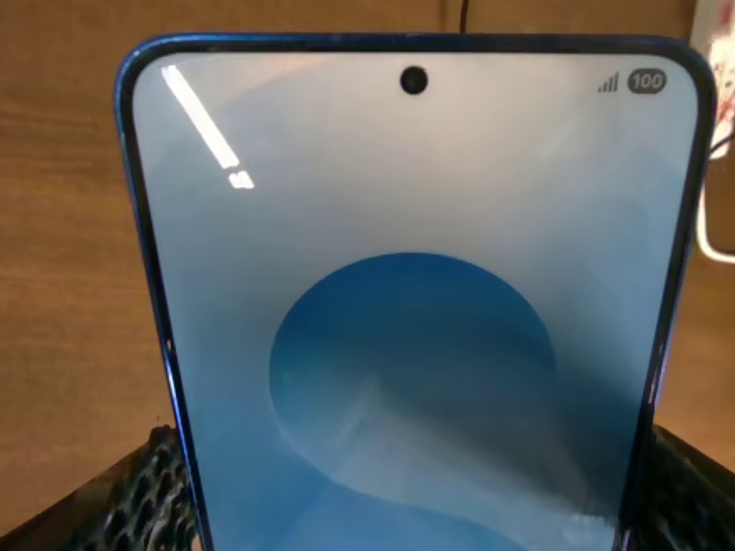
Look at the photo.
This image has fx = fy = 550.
Report the depth value at the spot at (203, 273).
Around 0.077 meters
Given 0.097 meters, is the phone located at (417, 298) nearer the camera than that? True or false?
True
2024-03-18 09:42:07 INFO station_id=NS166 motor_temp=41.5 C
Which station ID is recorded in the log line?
The station ID recorded is NS166.
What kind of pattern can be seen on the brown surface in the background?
Wood grain
Compare the spot at (555, 300) with the spot at (49, 340): which one is closer to the camera?
The spot at (555, 300)
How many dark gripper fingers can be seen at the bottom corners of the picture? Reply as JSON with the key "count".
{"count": 2}
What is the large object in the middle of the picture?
A smartphone
Now determine: the spot at (717, 275) or the spot at (9, 374), which is farther from the camera?
The spot at (717, 275)
